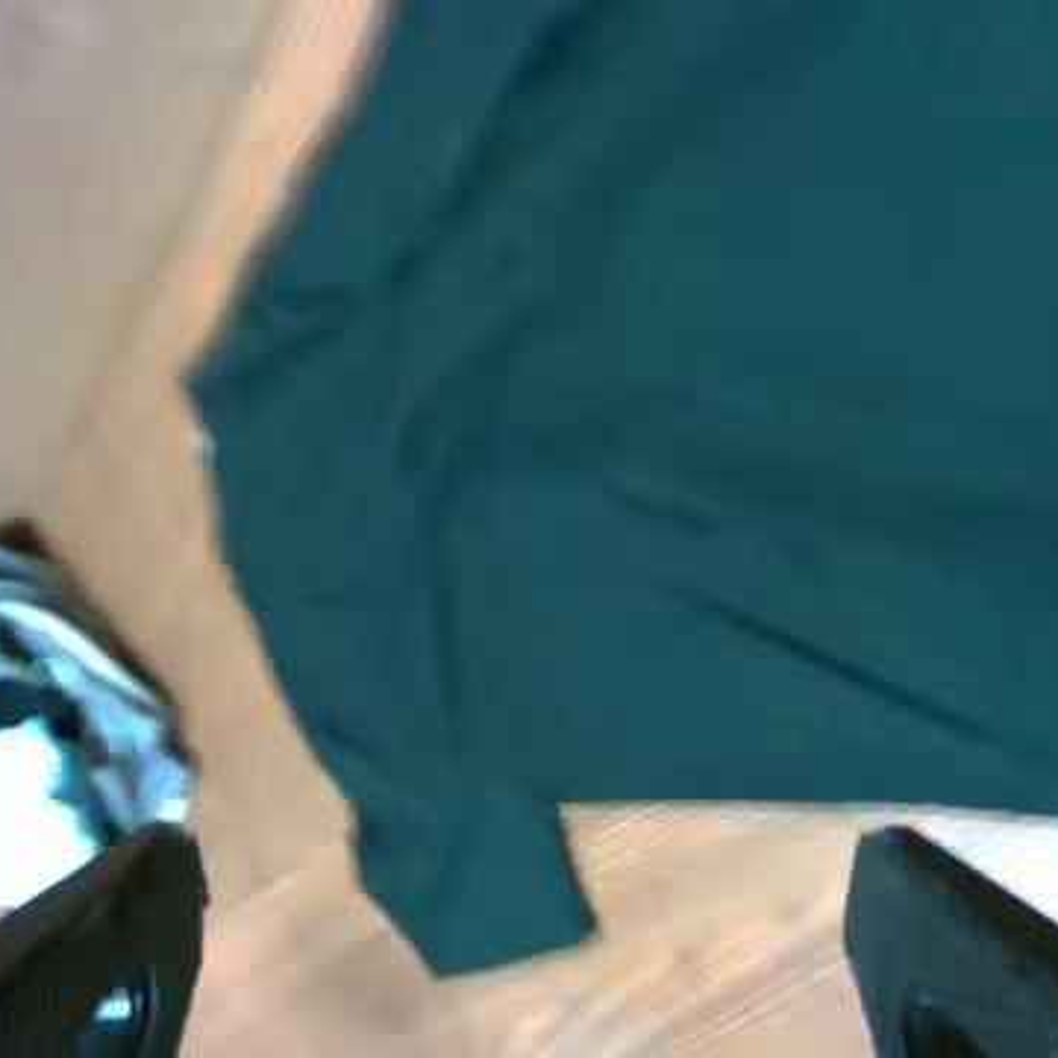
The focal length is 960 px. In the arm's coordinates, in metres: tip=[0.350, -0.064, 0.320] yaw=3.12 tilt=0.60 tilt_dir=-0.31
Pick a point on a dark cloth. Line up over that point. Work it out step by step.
Dark cloth: at (797, 386)
Where the gripper would land: (1005, 432)
Offset right in the picture ≈ -0.081 m
Offset up in the picture ≈ 0.010 m
Picture right, in the arm's axes = (cos(yaw), sin(yaw)) = (cos(3.12), sin(3.12)) = (-1.000, 0.022)
Picture up, in the arm's axes = (-sin(yaw), cos(yaw)) = (-0.022, -1.000)
Move = offset right × picture right + offset up × picture up = -0.081 × (-1.000, 0.022) + 0.010 × (-0.022, -1.000) = (0.081, -0.012) m
New position = tip + move = (0.350, -0.064) + (0.081, -0.012) = (0.431, -0.076) m
Distance to move = √(0.081² + (-0.012)²) = 0.082 m
Lined up before moving (within 0.02 m)? 0.082 ≥ 0.02, so no
